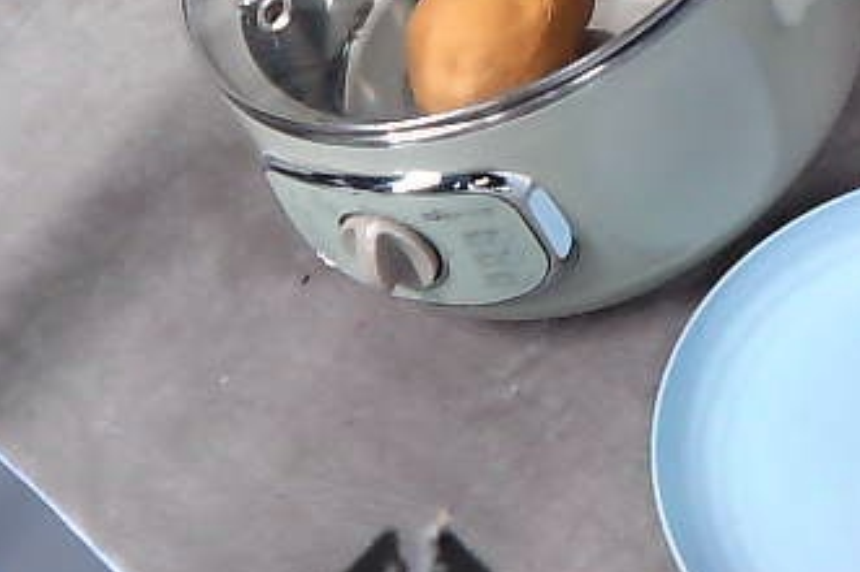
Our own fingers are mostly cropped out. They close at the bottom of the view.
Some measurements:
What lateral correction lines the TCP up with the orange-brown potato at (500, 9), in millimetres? About 32 mm to the right, I think.
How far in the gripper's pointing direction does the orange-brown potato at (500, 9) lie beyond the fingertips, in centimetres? Close to 33.5 cm.
